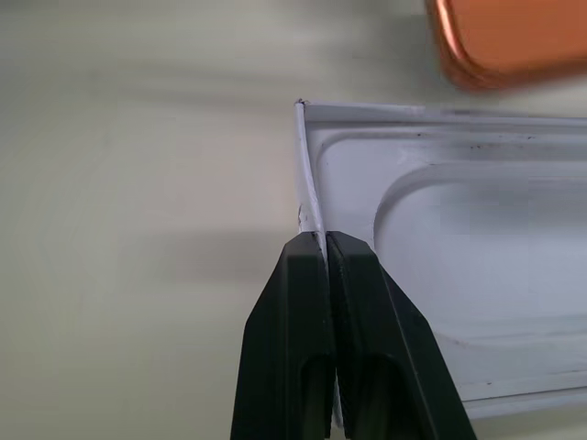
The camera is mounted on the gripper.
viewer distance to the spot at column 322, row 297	67 millimetres
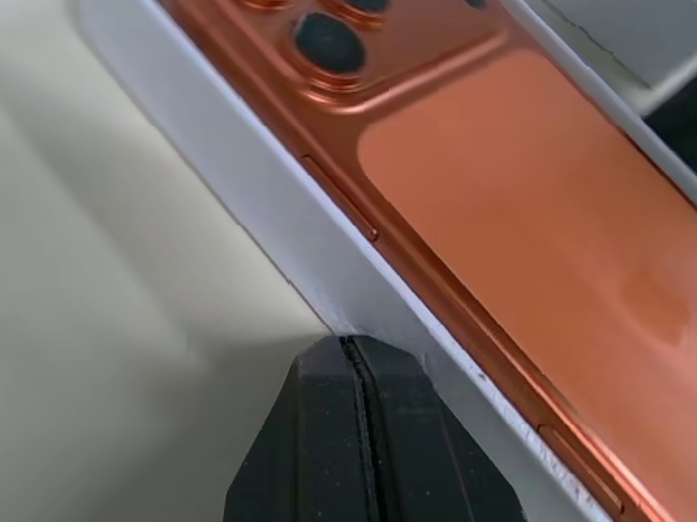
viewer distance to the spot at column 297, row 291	104 millimetres
